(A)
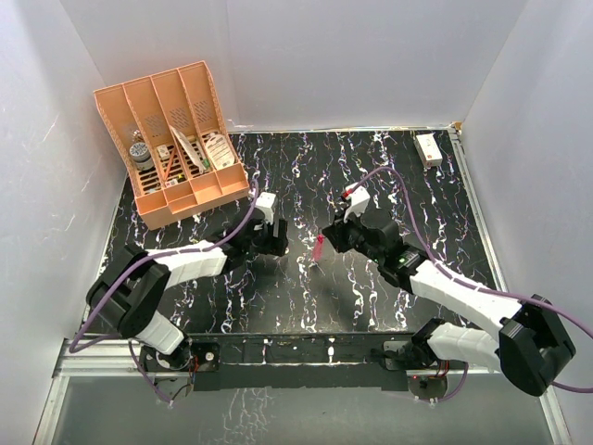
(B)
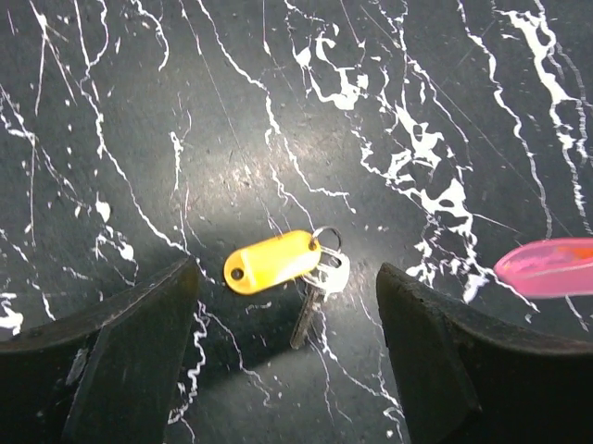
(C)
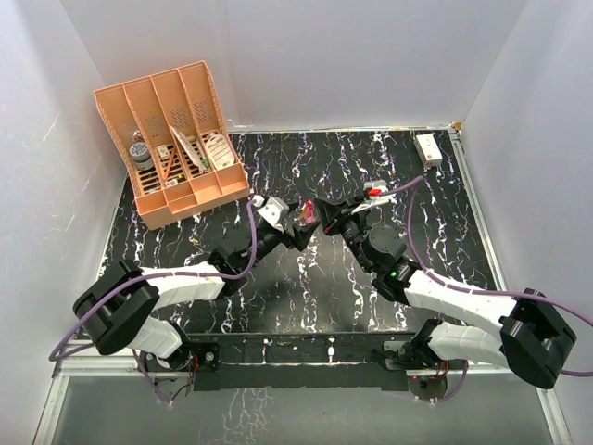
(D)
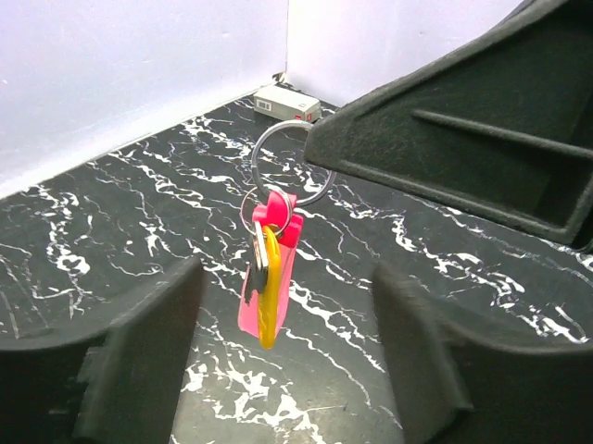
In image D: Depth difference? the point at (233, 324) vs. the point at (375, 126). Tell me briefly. The point at (233, 324) is farther by 242 millimeters.
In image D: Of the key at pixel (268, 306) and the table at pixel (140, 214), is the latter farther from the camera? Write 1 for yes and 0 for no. 1
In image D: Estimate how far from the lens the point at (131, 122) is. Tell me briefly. Around 603 millimeters.
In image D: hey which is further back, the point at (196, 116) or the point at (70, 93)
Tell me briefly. The point at (196, 116) is the farther one.
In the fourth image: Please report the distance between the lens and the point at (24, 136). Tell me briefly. It's roughly 494 millimeters from the lens.
